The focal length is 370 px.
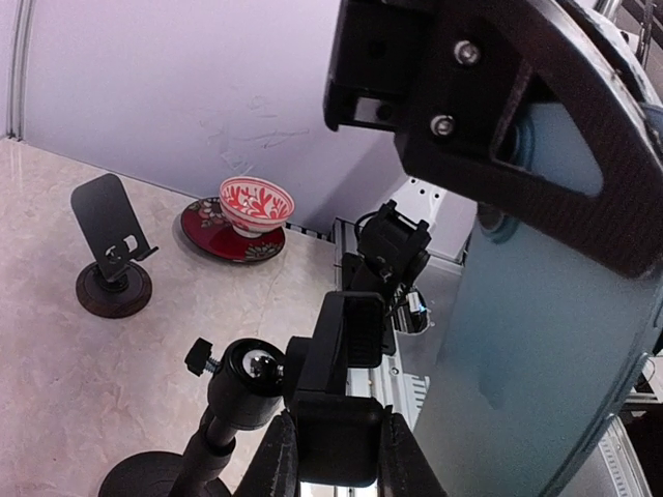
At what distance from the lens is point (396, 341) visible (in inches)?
18.91

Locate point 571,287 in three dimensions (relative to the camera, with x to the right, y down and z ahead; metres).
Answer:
(0.049, 0.008, 0.064)

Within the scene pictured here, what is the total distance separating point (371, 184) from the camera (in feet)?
2.175

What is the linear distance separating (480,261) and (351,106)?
0.063 m

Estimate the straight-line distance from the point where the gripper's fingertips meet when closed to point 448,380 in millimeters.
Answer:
44

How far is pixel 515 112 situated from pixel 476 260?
4.6 centimetres

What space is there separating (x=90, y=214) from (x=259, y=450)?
0.328 m

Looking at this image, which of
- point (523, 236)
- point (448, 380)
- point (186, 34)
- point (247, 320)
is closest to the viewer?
point (523, 236)

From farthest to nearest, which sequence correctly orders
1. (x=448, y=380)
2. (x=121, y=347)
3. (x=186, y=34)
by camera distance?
(x=186, y=34) → (x=121, y=347) → (x=448, y=380)

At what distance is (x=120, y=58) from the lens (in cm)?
51.4

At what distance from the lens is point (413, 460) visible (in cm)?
6.4

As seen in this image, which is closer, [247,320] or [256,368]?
[256,368]

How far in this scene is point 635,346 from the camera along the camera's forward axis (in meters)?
0.046

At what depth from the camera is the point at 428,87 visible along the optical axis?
0.087 meters

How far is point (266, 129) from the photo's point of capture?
23.79 inches

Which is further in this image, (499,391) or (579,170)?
(499,391)

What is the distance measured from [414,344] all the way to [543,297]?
43.9 centimetres

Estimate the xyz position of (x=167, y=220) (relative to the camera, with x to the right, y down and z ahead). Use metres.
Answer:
(-0.247, -0.043, 0.508)

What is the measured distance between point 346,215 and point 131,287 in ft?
1.396

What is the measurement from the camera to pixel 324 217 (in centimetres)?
70.0

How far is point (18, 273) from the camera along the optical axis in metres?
0.319

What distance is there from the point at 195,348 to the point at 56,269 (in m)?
0.360

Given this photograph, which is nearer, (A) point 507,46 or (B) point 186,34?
(A) point 507,46

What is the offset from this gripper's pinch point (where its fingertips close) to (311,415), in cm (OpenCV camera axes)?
(-0.6, -1.1, -1.3)

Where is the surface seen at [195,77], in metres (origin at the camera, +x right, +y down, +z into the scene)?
(-0.234, -0.292, 0.546)

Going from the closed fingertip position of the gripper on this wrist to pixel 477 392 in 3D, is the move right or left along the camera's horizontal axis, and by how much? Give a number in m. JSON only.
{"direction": "right", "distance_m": 0.041}

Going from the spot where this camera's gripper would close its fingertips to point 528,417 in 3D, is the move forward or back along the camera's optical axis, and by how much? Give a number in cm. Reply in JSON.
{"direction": "back", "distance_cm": 2.4}
